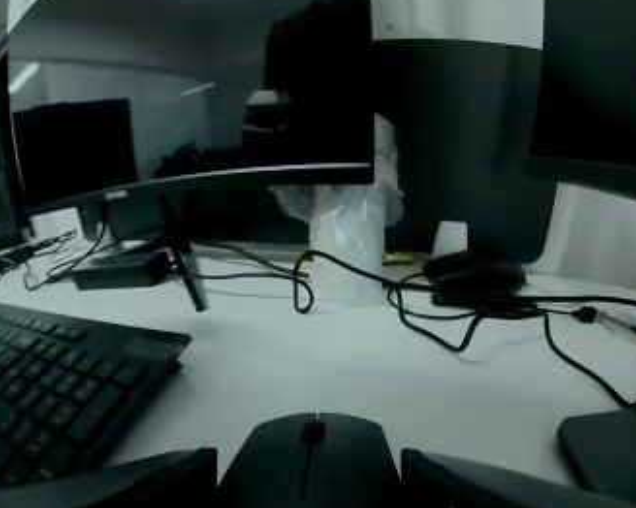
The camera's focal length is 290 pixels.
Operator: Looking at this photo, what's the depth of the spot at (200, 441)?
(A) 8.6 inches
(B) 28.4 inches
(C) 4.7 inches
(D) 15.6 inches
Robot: C
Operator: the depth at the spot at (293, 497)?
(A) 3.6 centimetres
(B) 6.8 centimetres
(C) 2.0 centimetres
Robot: B
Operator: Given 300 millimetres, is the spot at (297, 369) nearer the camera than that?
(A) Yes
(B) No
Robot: A
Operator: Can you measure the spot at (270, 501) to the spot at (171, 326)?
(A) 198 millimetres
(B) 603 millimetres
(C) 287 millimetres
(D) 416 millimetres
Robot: A
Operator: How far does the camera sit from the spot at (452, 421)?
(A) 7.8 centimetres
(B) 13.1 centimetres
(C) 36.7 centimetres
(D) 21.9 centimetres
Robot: B
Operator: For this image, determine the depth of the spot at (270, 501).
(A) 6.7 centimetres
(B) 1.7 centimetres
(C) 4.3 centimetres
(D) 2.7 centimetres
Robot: A
